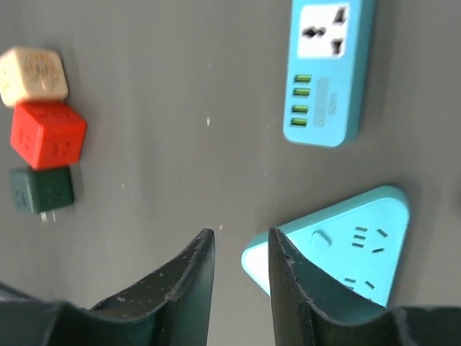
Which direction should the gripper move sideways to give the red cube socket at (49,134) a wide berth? Right.
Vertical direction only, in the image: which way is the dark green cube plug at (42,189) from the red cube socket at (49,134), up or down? Down.
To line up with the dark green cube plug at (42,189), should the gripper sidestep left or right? Left.
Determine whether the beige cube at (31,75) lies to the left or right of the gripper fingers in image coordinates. Left.
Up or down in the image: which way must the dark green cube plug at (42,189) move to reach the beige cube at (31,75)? Up.
